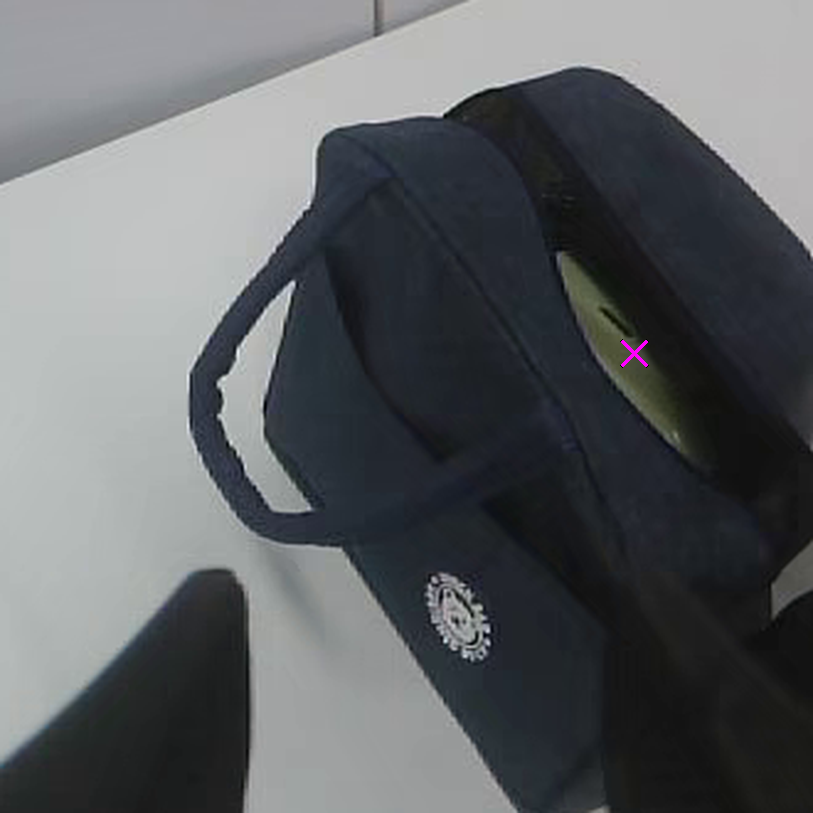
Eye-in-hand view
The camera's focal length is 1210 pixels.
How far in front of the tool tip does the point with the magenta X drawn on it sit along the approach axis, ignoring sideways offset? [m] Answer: 0.270 m
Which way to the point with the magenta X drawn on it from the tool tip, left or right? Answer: right
